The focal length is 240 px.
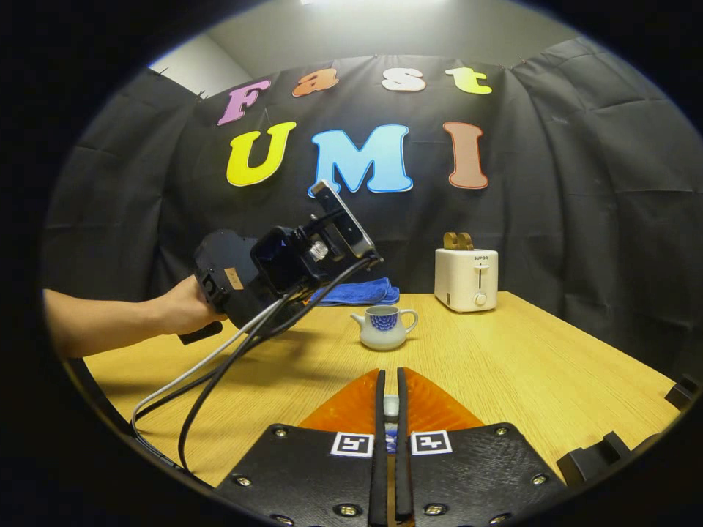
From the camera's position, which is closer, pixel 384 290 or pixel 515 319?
pixel 515 319

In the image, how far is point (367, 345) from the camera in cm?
36.1

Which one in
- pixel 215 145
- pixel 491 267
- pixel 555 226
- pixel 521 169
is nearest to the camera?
pixel 491 267

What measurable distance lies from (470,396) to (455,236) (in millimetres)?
474

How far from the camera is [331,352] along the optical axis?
356 millimetres

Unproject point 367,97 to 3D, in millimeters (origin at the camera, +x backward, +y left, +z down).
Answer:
(-705, -29, -751)

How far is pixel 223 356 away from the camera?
0.329 meters

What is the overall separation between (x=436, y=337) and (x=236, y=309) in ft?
1.097

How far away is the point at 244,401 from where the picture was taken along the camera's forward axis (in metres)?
0.212

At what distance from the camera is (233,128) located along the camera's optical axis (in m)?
0.798

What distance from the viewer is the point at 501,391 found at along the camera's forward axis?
188 millimetres

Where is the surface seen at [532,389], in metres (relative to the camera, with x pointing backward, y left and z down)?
(-0.170, -0.203, 0.170)

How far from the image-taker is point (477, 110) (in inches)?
24.77

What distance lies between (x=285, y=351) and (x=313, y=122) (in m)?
0.878

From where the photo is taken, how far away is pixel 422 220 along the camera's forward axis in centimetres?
71.1

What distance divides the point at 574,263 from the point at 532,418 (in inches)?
24.63

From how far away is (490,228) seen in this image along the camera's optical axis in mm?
674

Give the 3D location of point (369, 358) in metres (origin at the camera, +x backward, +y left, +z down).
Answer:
(-0.328, -0.023, 0.164)

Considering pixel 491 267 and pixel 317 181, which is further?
pixel 317 181

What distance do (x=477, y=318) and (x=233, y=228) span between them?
2.911 feet

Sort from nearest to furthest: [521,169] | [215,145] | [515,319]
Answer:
[515,319] → [521,169] → [215,145]

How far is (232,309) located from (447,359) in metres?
0.293

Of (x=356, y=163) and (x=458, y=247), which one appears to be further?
(x=356, y=163)
